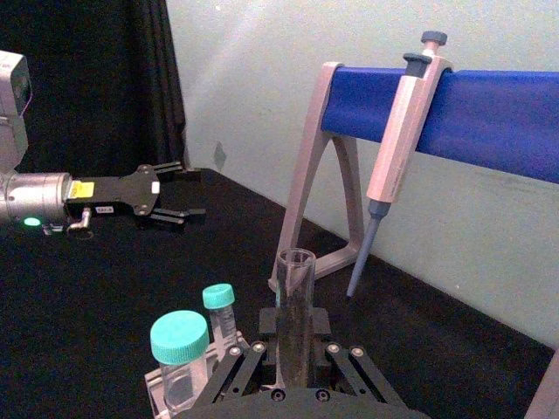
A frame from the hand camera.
more remote of the point at x=514, y=83 and the tube located at x=294, y=302 - The point at x=514, y=83
the point at x=310, y=73 camera range - 0.551m
depth difference (the point at x=104, y=276 farther than the point at x=16, y=193) - 0.119m
the point at x=514, y=29 camera range - 0.319m
